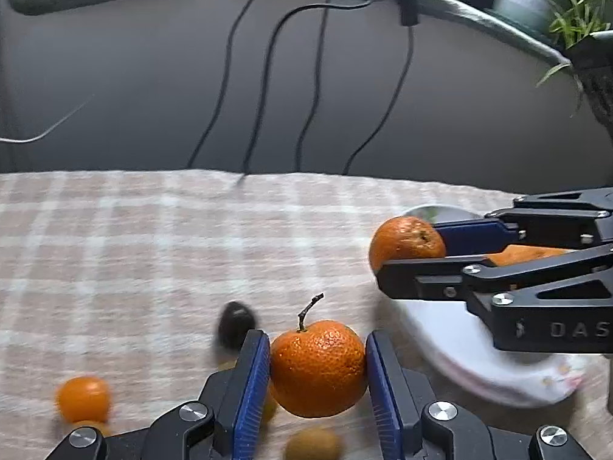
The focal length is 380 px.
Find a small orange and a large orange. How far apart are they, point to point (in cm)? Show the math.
Small orange: pixel (83, 397), depth ≈ 13.5 cm
Large orange: pixel (317, 361), depth ≈ 11.5 cm
Gap in the image plane ≈ 11.0 cm
Depth gap = 13.5 − 11.5 = 2.0 cm
Total distance = √(gap in the image plane² + depth gap²) = √(11.0² + 2.0²) = 11.2 cm
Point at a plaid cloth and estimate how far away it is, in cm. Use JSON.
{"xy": [9, 286], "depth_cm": 17.3}
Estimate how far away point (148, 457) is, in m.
0.060
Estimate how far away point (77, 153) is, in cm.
38.7
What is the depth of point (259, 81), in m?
0.397
